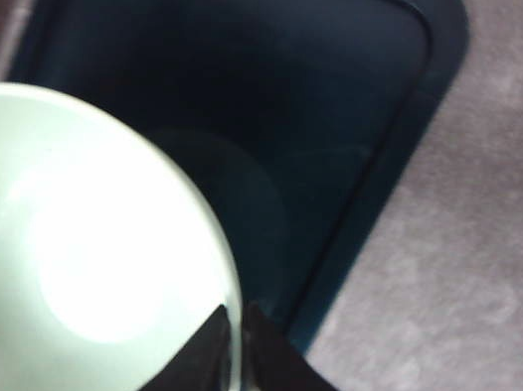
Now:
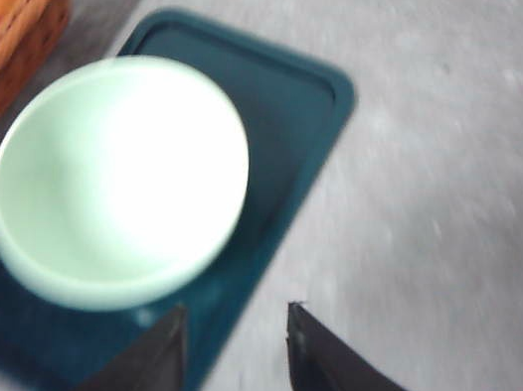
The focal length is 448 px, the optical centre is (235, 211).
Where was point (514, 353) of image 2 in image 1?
out of view
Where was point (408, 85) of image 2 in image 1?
out of view
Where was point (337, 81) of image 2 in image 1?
[432, 7]
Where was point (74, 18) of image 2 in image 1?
out of view
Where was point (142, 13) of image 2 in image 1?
out of view
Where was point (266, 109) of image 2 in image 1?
[296, 71]
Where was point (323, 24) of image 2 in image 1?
out of view
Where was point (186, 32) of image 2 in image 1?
out of view
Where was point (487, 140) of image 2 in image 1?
out of view
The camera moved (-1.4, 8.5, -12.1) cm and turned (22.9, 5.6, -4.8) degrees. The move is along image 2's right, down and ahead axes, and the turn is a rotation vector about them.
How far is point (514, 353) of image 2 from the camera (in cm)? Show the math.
Match in image 1: out of view, so can't triangulate
Depth by eye ≈ 23.9 cm
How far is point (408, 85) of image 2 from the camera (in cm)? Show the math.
Match in image 1: out of view, so can't triangulate
Depth by eye ≈ 29.5 cm
